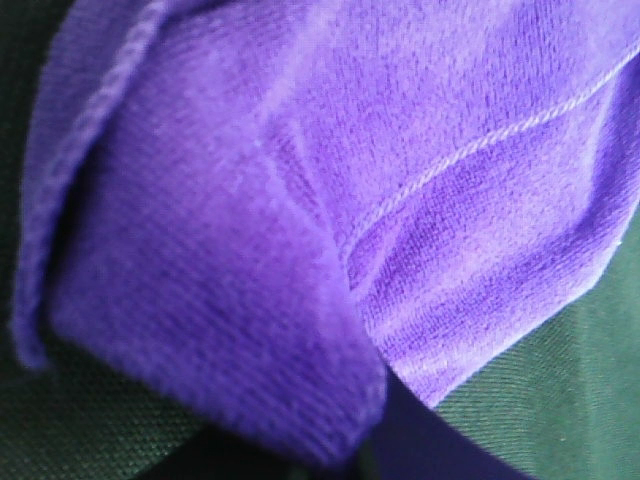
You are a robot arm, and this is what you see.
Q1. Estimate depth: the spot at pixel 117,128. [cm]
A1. Approx. 8.2 cm.

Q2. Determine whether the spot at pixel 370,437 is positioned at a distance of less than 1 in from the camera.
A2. Nope.

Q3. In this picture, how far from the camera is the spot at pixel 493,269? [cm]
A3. Approx. 14.7 cm.

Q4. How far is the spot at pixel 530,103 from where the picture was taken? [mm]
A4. Approx. 130 mm.

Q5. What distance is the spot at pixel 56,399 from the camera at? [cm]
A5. Approx. 9.6 cm.

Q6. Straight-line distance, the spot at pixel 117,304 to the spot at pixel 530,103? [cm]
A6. Approx. 11.0 cm.

